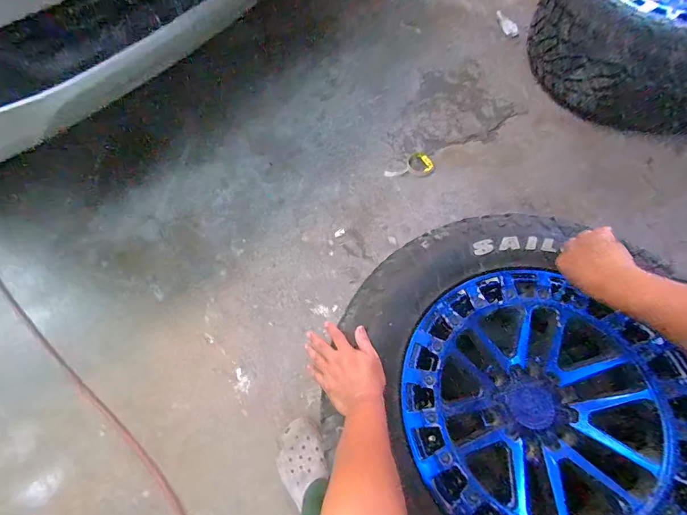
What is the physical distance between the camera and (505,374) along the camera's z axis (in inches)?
24.68

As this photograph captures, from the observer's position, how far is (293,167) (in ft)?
3.761

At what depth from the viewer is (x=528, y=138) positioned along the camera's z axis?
3.653 ft

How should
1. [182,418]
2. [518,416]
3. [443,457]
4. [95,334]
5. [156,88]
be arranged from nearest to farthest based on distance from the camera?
[443,457], [518,416], [182,418], [95,334], [156,88]

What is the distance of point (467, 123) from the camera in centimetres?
113.8

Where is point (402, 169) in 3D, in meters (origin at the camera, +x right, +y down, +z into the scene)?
(0.192, -0.288, 1.100)

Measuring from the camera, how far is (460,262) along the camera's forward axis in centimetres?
64.8

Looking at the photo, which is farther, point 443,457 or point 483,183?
point 483,183

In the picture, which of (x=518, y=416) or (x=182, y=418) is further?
(x=182, y=418)

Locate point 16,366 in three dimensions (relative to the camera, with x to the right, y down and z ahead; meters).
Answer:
(-0.873, 0.292, 0.902)

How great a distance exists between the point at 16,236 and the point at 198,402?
831 mm

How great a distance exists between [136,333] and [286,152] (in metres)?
0.731

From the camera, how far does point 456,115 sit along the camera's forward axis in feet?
3.859

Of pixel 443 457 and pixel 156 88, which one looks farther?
pixel 156 88

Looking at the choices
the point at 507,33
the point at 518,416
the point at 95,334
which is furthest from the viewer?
the point at 507,33

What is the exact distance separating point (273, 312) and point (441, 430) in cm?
52.9

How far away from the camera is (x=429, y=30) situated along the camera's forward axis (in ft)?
4.628

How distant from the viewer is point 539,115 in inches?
46.09

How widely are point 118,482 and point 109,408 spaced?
166 mm

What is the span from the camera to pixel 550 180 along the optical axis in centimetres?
107.9

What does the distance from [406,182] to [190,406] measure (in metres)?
0.876

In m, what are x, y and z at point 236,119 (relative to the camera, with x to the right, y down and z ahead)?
(-0.411, -0.529, 1.296)

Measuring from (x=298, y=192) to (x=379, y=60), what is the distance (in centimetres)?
70.2
